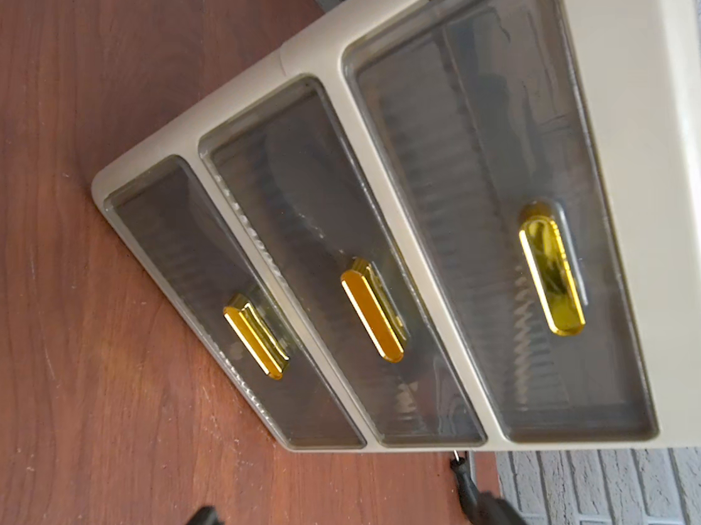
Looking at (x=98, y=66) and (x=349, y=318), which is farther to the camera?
(x=98, y=66)

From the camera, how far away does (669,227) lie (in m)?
0.14

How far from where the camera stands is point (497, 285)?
0.17 metres

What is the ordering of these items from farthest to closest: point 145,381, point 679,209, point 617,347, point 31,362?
point 145,381
point 31,362
point 617,347
point 679,209

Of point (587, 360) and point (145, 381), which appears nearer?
point (587, 360)

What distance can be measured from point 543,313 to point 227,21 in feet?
1.07

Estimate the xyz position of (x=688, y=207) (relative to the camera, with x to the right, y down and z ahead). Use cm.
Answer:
(10.6, -1.6, 13.1)

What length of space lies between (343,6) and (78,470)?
217 mm

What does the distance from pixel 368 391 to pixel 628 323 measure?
0.13 m

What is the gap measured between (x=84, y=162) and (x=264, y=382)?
0.15 m

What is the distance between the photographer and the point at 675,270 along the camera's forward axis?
0.462 feet

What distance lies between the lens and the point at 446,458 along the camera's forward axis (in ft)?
1.70

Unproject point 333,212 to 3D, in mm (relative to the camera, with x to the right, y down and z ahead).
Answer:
(-7, -19, 181)

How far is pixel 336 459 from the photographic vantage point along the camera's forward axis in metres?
0.35

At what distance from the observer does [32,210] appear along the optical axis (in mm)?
205

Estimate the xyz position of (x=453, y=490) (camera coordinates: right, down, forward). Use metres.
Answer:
(0.128, 0.265, 0.514)

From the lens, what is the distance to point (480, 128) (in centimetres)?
14.4

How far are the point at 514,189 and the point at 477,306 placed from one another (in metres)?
0.05

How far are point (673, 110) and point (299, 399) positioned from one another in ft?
0.72

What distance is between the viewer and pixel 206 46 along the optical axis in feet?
1.07

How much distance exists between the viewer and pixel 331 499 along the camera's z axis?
13.09 inches

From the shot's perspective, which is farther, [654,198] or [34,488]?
[34,488]

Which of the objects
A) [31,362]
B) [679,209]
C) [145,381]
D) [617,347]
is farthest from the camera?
[145,381]
